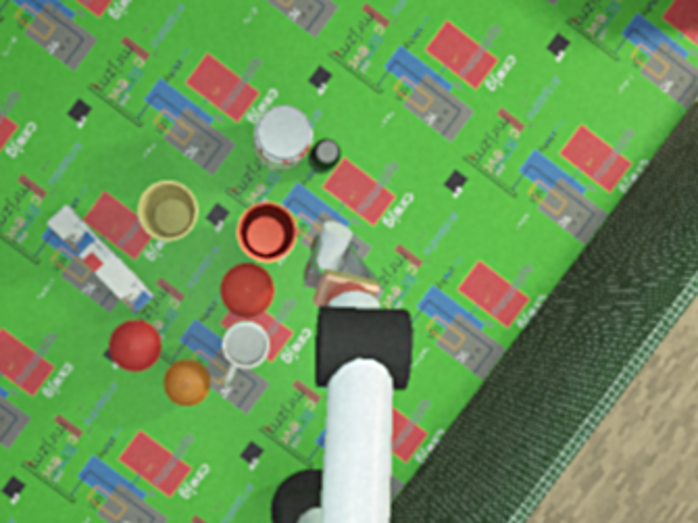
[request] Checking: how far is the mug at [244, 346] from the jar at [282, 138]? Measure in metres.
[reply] 0.33 meters
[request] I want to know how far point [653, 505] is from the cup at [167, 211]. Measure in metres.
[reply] 1.38 meters
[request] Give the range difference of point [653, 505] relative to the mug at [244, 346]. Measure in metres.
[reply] 0.76 meters
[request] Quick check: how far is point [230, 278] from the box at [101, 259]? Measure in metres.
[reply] 0.20 meters
